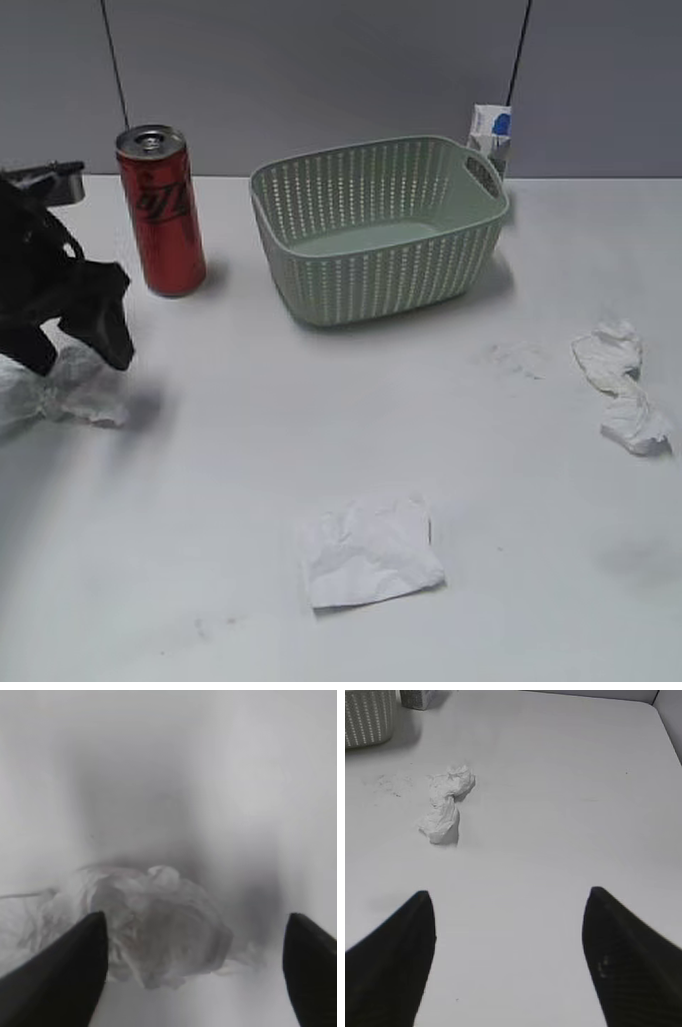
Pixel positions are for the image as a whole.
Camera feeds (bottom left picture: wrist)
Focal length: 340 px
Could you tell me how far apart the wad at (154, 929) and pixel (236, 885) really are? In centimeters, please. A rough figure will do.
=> Approx. 4 cm.
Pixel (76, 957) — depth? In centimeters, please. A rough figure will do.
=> Approx. 9 cm.
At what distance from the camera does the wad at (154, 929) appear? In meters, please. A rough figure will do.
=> Approx. 0.15 m.
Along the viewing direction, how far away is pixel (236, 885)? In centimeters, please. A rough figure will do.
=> Approx. 16 cm.
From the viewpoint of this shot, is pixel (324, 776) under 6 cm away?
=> Nope.
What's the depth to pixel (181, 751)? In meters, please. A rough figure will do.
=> Approx. 0.14 m.
